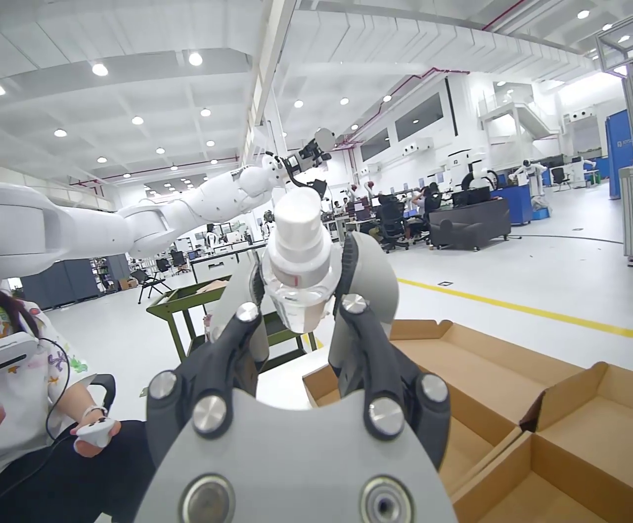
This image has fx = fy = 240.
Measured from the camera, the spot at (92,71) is 2.91 m away.
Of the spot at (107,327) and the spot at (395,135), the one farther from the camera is the spot at (395,135).
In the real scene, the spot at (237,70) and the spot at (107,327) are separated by 4.49 m, point to point.
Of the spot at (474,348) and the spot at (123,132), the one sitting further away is the spot at (123,132).
